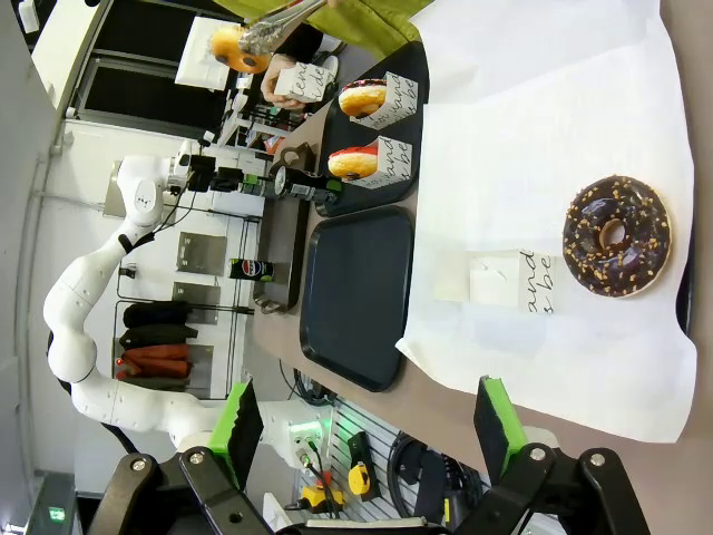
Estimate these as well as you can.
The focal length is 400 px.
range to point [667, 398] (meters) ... 0.220
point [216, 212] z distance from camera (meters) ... 3.773
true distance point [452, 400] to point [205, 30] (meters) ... 2.626
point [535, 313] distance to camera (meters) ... 0.344
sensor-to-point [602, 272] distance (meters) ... 0.260
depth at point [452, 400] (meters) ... 0.437
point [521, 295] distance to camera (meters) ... 0.348
